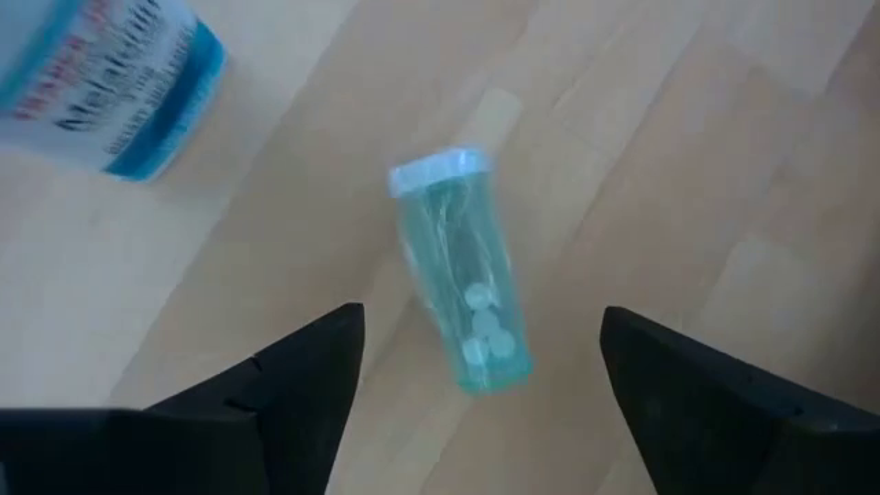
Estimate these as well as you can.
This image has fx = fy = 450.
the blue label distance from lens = 8.9 cm
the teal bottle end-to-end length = 7.0 cm
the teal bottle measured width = 2.8 cm
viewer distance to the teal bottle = 12.7 cm
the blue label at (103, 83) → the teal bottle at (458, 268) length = 9.1 cm
